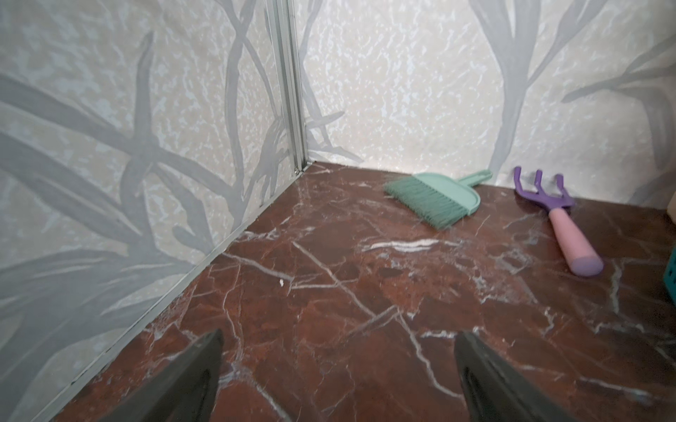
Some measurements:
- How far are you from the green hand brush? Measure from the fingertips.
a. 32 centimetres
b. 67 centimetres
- a.
